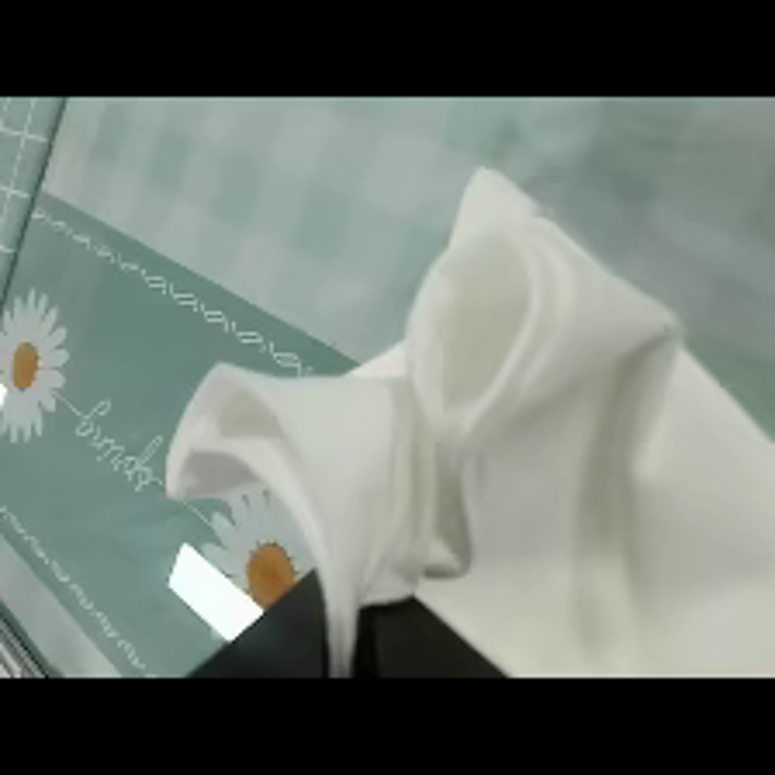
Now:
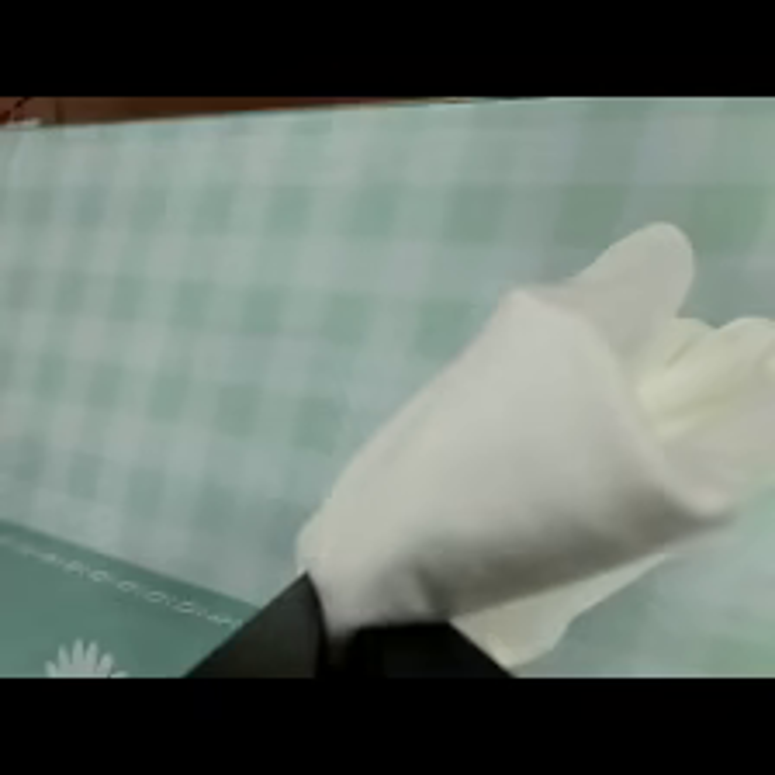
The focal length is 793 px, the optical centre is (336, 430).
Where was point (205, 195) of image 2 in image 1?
out of view
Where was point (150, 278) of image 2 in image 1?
out of view
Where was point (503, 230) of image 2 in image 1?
out of view
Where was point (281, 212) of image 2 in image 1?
out of view
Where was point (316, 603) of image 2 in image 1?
on the gripper
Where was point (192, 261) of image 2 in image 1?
out of view
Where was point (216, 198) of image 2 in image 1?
out of view
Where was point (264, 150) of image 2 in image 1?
out of view
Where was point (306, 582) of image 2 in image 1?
on the gripper
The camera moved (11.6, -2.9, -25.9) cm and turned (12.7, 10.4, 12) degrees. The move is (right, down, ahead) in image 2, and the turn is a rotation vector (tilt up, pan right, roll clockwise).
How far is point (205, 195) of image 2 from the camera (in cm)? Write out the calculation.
Same point in image 1: out of view, so can't triangulate
Estimated depth ≈ 65.3 cm
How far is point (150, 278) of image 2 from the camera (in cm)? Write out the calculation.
Same point in image 1: out of view, so can't triangulate
Estimated depth ≈ 67.2 cm
